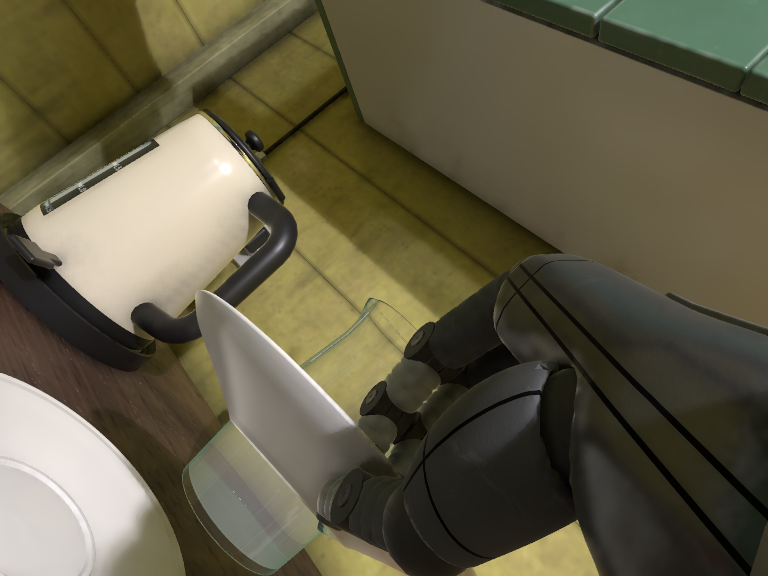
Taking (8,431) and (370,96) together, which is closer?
(8,431)

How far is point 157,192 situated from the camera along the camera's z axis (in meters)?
0.42

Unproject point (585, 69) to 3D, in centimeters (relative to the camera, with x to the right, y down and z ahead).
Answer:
(15.2, -16.4, 37.6)

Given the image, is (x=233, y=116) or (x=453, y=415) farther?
(x=233, y=116)

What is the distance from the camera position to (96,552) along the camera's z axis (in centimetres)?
22.2

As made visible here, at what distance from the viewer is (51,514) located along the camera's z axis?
0.715 feet

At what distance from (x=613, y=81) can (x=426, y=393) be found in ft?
1.07

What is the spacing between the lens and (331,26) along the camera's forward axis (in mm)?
643

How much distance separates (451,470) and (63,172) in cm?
96.5

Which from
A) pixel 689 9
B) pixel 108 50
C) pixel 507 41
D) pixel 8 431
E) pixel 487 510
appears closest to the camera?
pixel 487 510

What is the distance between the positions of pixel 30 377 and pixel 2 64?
0.68m

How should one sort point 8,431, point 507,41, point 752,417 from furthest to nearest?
point 507,41
point 8,431
point 752,417

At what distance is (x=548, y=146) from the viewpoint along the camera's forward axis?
47.4 centimetres

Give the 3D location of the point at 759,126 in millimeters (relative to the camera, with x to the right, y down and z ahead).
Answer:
(229, -98, 304)

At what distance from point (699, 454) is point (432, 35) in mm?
514

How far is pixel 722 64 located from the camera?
0.972 ft

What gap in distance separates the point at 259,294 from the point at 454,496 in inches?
24.47

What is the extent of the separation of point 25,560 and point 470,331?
0.627 feet

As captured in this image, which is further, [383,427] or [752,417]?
[383,427]

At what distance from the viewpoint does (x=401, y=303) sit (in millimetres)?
616

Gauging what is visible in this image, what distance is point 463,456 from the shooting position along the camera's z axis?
7.9cm

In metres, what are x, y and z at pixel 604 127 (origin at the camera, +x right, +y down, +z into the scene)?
(0.178, -0.129, 0.402)

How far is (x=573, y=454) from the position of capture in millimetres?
67
